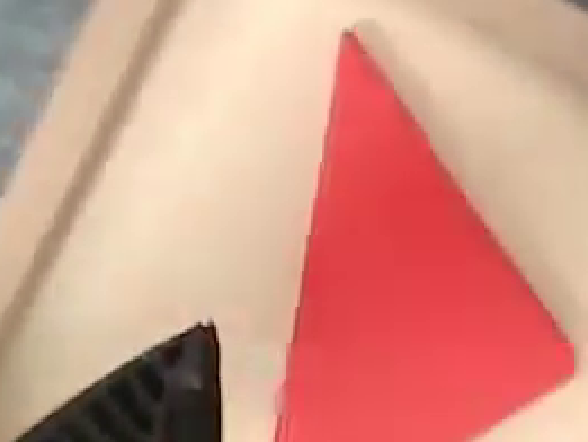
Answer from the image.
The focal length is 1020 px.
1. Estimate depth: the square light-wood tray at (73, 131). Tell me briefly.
Somewhere near 18.1 cm.
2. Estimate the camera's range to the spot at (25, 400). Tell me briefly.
Roughly 19.8 cm from the viewpoint.
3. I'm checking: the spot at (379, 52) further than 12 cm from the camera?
Yes.
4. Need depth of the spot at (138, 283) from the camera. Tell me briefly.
Looks like 19.0 cm.
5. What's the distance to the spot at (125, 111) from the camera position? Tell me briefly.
Estimated at 18.2 cm.
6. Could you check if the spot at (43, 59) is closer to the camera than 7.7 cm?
No.
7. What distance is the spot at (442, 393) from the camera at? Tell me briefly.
It's roughly 18.3 cm from the lens.
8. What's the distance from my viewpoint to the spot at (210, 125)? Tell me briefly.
It's 18.1 cm away.
